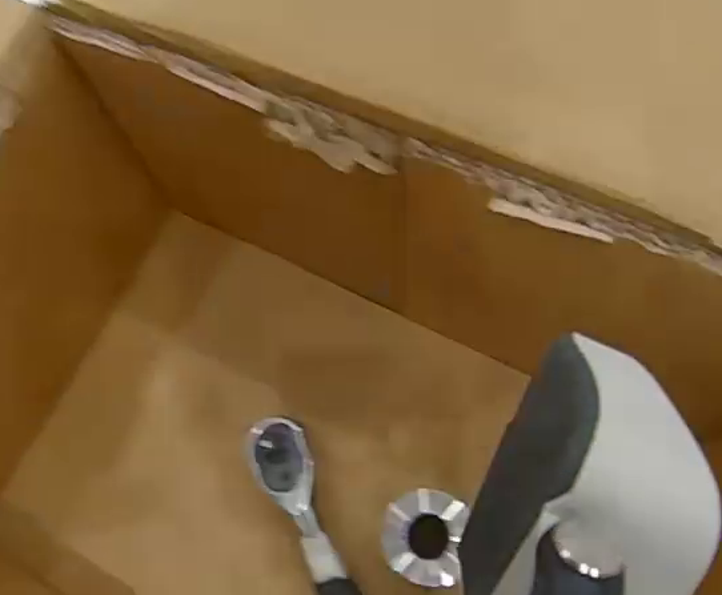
Query: Does the camera see the point at column 224, row 41 at a greater distance than the point at column 673, row 501? (Y/N)
Result: Y
Query: Where along the depth axis is the silver socket at pixel column 426, row 533, counting from the camera in inches?
Result: 11.6 inches.
Query: The ratchet wrench at pixel column 307, row 503 — depth in inches?
Result: Roughly 11.6 inches from the viewpoint.
Query: I need to know: is the point at column 461, row 148 nearer the camera than the point at column 337, row 365 is? (Y/N)
Result: Y
Query: I'd like the distance from the camera to the point at column 204, row 457. Report lengths in inches.
Result: Estimated at 12.6 inches.
Query: What's the depth of the point at column 637, row 212 in this frame in inches?
Result: I'd estimate 7.3 inches.
Query: What depth does the camera see the point at column 76, row 518 at in inches?
Result: That's 12.4 inches.
